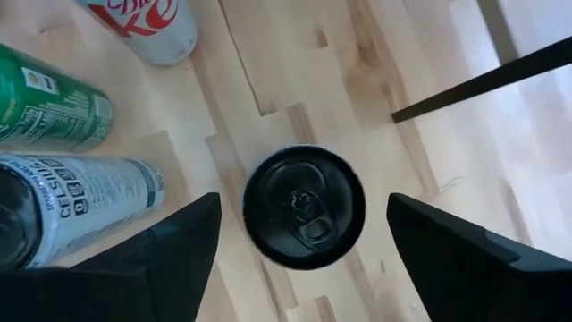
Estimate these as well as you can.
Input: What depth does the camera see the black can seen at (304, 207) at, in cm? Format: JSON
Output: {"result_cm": 12}
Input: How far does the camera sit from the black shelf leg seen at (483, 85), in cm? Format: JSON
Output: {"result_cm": 17}
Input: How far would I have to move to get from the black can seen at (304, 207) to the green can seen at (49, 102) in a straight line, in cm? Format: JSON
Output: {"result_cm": 18}
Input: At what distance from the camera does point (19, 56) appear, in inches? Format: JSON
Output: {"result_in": 7}
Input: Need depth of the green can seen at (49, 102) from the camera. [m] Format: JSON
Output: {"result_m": 0.18}
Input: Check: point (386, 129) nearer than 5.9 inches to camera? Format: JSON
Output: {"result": false}
